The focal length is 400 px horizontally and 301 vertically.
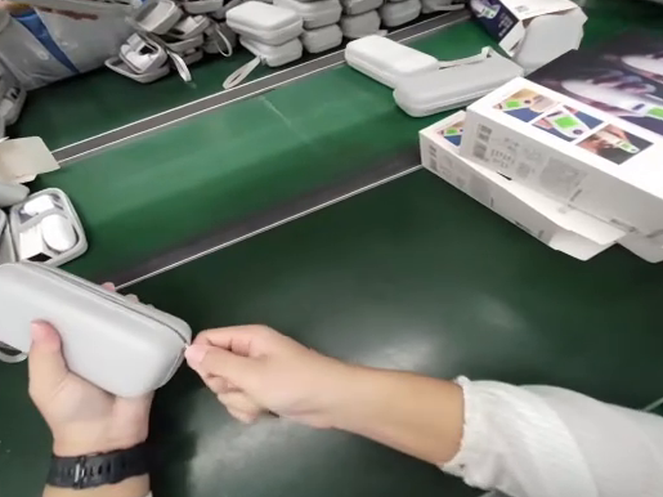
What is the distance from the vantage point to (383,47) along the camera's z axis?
23.16 inches

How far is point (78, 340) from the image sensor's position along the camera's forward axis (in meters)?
0.296

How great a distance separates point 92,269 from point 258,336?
28.1 cm

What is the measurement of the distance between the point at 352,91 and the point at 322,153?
0.624 feet

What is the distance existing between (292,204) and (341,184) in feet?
0.248

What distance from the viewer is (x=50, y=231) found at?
480 mm

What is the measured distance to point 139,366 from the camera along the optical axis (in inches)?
12.07

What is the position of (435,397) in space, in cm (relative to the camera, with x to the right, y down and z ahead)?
(6.7, 13.0, 30.4)

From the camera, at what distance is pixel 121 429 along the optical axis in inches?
12.45

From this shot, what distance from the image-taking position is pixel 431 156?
45.8 centimetres

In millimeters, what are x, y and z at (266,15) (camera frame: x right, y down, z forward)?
(-108, -519, 597)

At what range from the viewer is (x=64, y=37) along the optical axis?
2.078 feet

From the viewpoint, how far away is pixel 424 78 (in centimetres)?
53.9

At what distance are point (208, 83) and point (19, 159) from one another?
392 mm

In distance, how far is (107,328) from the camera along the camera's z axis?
0.296 meters

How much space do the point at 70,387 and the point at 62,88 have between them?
85.6 cm

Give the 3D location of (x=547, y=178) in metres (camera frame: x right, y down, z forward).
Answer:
(0.174, -0.077, 0.340)
